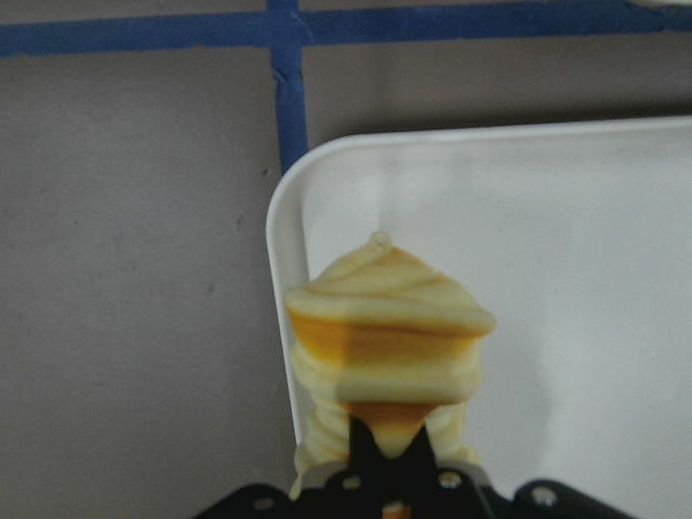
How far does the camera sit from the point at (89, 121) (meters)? 0.176 m
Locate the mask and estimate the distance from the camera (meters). Not found
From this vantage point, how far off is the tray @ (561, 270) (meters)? 0.182 m
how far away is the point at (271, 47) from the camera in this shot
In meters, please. 0.161 m
